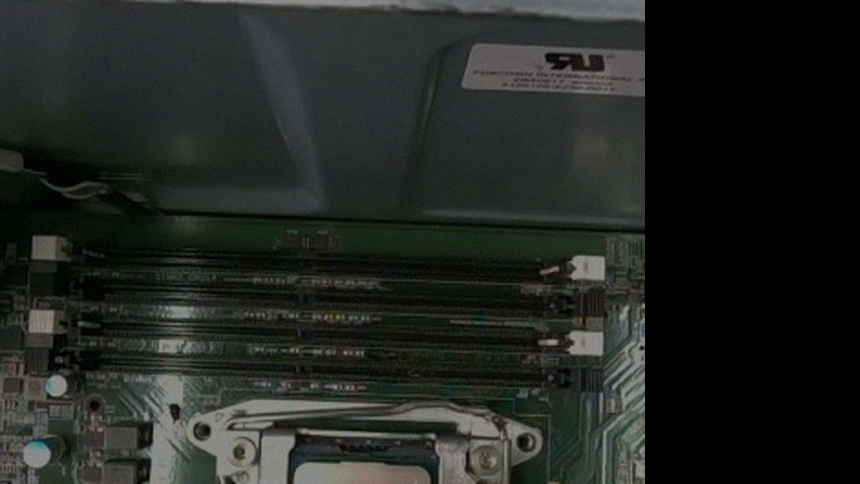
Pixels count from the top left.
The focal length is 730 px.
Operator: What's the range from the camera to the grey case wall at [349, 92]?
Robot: 12 cm
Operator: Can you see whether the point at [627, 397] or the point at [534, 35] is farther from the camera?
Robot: The point at [627, 397]
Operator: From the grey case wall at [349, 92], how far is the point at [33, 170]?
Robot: 10 cm
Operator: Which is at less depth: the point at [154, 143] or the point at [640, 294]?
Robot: The point at [154, 143]
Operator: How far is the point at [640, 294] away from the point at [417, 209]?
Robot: 7 cm
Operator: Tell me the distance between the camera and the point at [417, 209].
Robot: 20 cm
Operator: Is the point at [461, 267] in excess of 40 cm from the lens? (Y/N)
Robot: N
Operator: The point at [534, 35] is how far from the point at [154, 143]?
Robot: 10 cm
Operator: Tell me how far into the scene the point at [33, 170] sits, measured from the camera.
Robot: 19 cm
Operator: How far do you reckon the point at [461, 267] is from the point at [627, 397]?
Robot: 6 cm
